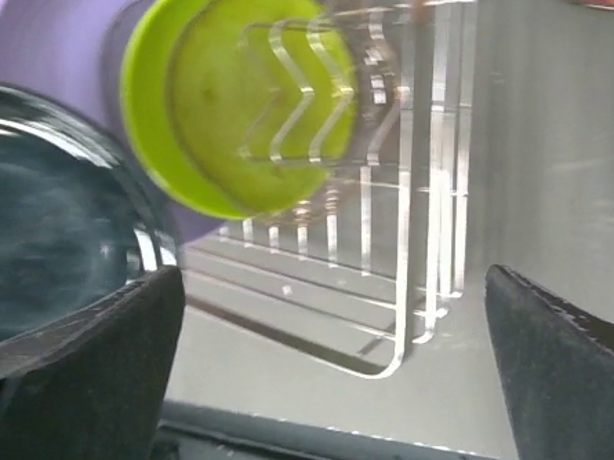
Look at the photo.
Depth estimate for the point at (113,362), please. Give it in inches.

I'd say 4.2 in.

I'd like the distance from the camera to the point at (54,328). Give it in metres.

0.103 m, roughly.

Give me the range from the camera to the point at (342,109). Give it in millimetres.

I'd estimate 361 mm.

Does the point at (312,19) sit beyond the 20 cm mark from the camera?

Yes.

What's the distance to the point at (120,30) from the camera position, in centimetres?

31.0 cm from the camera.

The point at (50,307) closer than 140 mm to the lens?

No.

